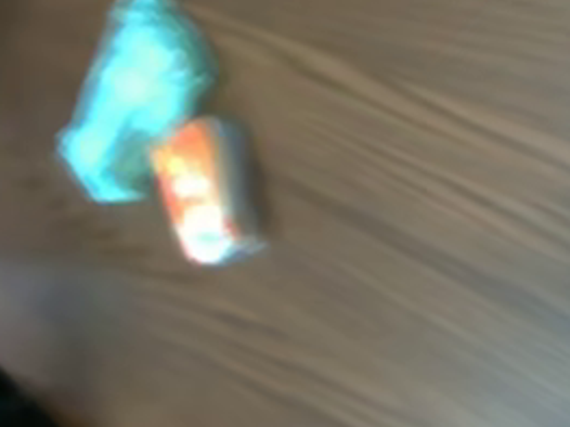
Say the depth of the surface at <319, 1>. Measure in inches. 14.0 inches
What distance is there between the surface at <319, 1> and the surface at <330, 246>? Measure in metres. 0.129 metres
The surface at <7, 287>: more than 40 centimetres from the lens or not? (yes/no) yes
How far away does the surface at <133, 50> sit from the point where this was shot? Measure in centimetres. 42.2 centimetres
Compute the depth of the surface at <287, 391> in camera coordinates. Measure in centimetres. 43.2 centimetres
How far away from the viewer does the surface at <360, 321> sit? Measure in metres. 0.380 metres
